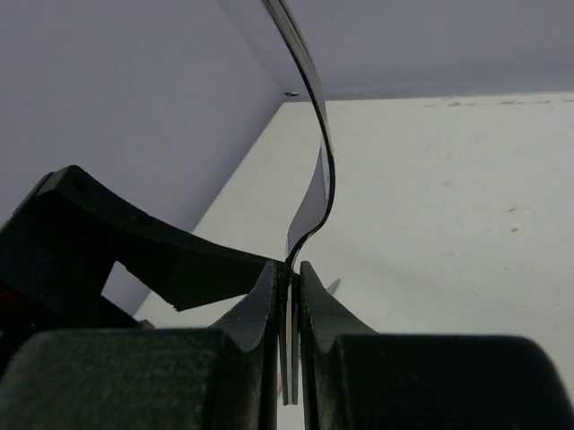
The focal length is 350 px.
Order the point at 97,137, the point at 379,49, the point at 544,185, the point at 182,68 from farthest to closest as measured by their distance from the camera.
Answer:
the point at 182,68 → the point at 97,137 → the point at 379,49 → the point at 544,185

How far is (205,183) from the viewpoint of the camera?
2.612 ft

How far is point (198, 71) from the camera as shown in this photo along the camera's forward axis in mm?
729

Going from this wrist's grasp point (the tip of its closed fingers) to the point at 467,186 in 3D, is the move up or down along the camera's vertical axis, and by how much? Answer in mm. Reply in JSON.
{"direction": "up", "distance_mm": 61}

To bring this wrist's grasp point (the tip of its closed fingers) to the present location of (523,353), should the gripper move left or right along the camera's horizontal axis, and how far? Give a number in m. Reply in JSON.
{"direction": "right", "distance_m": 0.023}

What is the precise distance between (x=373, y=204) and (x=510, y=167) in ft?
0.585

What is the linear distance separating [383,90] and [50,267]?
0.638 meters

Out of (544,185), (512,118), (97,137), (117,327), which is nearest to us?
(117,327)

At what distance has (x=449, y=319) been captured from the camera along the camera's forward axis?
372 millimetres

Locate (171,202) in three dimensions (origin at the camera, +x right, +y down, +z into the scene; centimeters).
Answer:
(-26.2, -3.8, 75.3)

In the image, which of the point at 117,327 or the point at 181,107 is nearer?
the point at 117,327

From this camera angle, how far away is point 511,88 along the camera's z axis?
0.492m

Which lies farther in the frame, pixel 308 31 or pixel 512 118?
pixel 308 31

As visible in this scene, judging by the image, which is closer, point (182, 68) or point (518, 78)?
point (518, 78)

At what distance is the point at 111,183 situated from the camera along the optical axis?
0.666 metres

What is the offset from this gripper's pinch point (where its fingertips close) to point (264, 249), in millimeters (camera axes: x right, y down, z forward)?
(-49, 31, 445)

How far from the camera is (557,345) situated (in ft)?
1.016

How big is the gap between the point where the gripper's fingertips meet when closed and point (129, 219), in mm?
83

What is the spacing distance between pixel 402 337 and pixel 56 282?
16.1 centimetres

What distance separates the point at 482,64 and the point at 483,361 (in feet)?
1.962

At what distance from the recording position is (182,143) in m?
0.741

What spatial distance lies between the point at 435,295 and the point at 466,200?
13.0 centimetres

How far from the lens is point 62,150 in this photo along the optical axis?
601 millimetres

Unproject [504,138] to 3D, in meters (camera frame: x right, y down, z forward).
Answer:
(0.274, -0.107, 0.455)

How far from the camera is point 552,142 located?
1.362 feet

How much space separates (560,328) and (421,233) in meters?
0.173

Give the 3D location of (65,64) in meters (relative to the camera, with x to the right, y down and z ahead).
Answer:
(-0.379, -0.259, 0.579)
